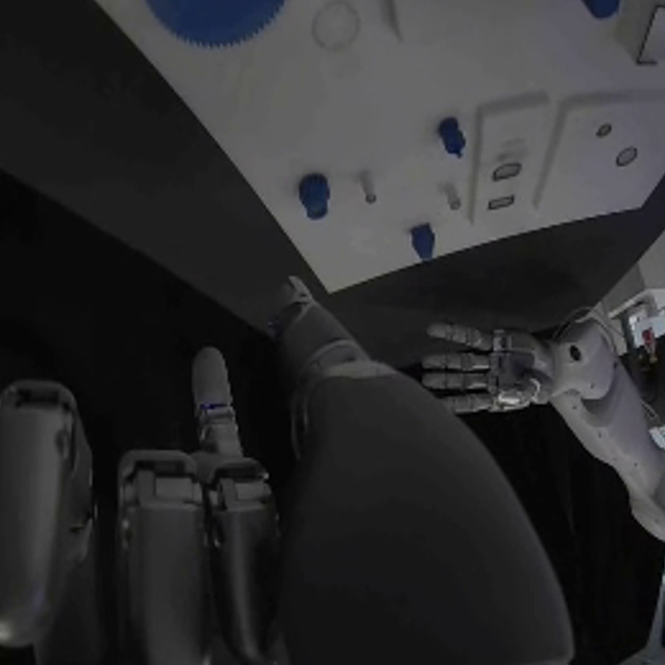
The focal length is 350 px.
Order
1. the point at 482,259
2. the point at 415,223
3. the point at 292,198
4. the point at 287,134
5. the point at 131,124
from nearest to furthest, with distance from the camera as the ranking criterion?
1. the point at 131,124
2. the point at 287,134
3. the point at 292,198
4. the point at 415,223
5. the point at 482,259

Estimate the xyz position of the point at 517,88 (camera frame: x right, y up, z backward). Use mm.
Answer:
(121, 132, -194)

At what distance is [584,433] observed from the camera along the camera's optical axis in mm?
439

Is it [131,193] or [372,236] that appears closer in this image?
[131,193]

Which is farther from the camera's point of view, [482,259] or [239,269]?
[482,259]

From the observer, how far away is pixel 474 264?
1.324ft

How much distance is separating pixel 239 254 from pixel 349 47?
17.9 cm

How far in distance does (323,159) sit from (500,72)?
0.402ft

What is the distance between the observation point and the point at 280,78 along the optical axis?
0.17m

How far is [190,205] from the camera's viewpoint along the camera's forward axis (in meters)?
0.24

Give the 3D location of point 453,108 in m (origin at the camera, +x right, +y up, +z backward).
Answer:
(0.080, 0.119, -0.207)

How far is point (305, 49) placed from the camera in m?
0.16

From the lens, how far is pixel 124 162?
0.18 metres

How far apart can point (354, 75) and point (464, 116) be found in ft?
0.27

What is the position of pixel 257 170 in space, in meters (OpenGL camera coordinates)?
(-0.048, 0.089, -0.222)

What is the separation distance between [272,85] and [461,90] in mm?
114

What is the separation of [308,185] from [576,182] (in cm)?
24.5

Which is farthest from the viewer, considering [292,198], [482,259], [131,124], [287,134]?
[482,259]

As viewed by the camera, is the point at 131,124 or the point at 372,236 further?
the point at 372,236

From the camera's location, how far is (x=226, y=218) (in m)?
0.26

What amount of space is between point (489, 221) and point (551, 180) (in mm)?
68

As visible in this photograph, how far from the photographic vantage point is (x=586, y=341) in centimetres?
37.6

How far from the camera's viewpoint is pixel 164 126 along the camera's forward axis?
0.580 ft
